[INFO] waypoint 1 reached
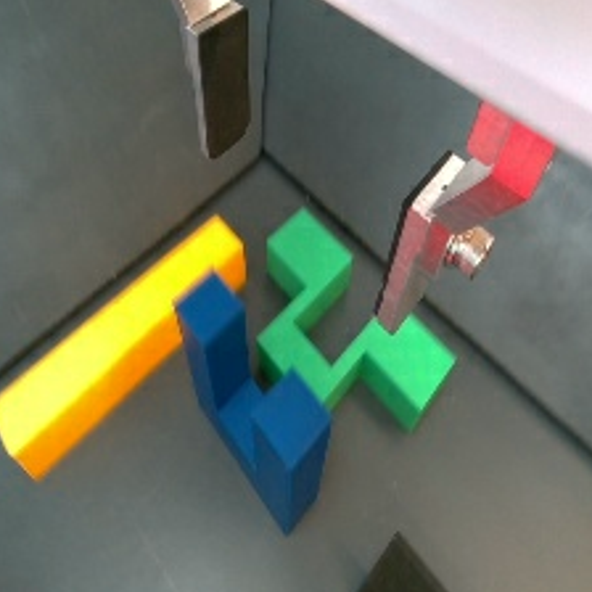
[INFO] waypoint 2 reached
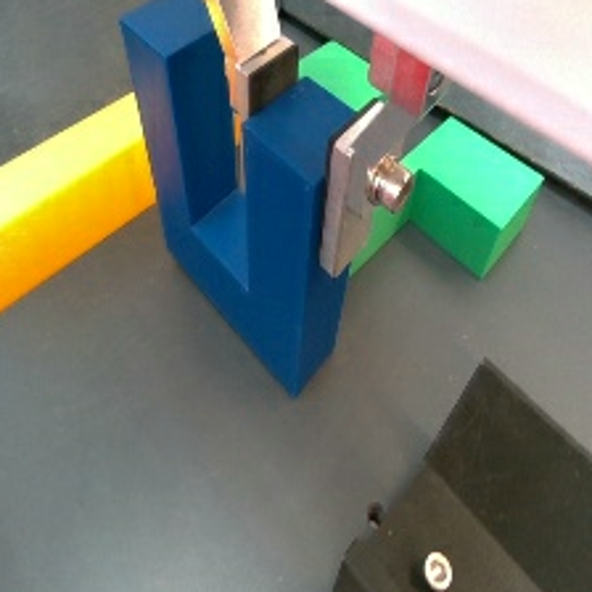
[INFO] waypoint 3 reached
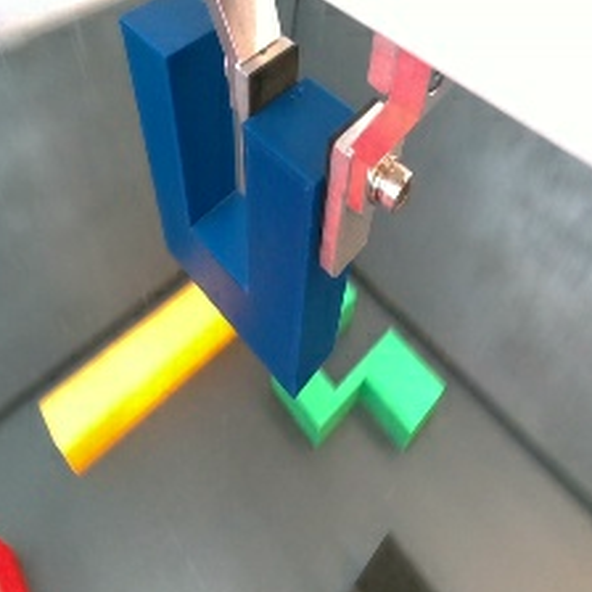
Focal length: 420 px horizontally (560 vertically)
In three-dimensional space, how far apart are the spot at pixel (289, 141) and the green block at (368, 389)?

0.257 m

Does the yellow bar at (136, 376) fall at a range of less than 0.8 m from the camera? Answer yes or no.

yes

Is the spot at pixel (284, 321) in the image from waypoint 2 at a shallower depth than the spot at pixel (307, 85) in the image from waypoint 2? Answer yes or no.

no

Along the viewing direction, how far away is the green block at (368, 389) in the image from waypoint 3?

0.359 m

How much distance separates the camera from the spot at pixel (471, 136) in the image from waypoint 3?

0.345 m

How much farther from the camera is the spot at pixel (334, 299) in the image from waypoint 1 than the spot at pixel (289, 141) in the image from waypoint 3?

0.232 m

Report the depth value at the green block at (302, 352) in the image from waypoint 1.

0.307 m

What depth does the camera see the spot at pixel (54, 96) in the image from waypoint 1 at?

0.323 m

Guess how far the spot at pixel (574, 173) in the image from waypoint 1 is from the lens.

0.289 m

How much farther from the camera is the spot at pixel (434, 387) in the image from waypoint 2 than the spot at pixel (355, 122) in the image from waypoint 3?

0.082 m

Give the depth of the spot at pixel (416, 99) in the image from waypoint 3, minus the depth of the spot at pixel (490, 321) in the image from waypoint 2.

-0.115 m

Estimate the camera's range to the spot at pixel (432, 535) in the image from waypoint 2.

0.162 m

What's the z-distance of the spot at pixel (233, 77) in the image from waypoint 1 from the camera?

0.137 m

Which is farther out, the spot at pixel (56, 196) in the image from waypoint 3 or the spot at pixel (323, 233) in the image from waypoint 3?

the spot at pixel (56, 196) in the image from waypoint 3

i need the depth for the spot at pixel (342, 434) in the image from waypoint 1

0.311 m

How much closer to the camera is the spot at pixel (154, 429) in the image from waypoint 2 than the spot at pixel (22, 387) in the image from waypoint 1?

0.089 m

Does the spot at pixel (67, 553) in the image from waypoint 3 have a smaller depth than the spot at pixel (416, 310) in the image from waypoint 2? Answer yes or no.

no

